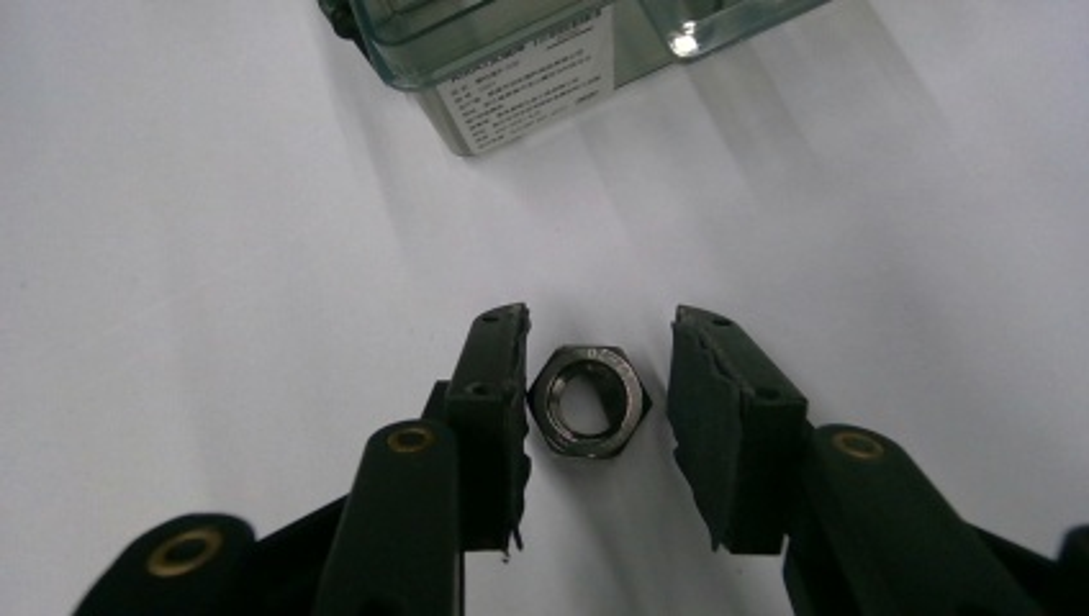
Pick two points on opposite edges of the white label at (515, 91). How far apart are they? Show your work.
Actual size ≈ 3.5 cm
Opposite edges: (455, 122), (613, 43)
Size in pixels = sqrt((613 - 455)^2 + (122 - 43)^2) = 177 px
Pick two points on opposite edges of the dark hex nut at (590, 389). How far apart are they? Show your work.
Actual size ≈ 2.1 cm
Opposite edges: (590, 347), (590, 458)
Size in pixels = 458 - 347 = 111 px
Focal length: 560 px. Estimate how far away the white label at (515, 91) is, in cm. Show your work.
Depth = focal length * actual size / size in pixels = 560 * 3.5 / 177 = 11.1 cm
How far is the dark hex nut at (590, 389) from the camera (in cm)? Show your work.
Depth = focal length * actual size / size in pixels = 560 * 2.1 / 111 = 10.6 cm
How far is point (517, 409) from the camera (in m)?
0.077
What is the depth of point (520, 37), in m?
0.096
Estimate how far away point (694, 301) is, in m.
0.118
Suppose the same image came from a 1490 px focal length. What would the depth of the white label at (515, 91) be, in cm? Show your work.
Depth = focal length * actual size / size in pixels = 1490 * 3.5 / 177 = 29.5 cm
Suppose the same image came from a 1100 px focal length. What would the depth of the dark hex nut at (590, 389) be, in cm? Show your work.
Depth = focal length * actual size / size in pixels = 1100 * 2.1 / 111 = 20.8 cm
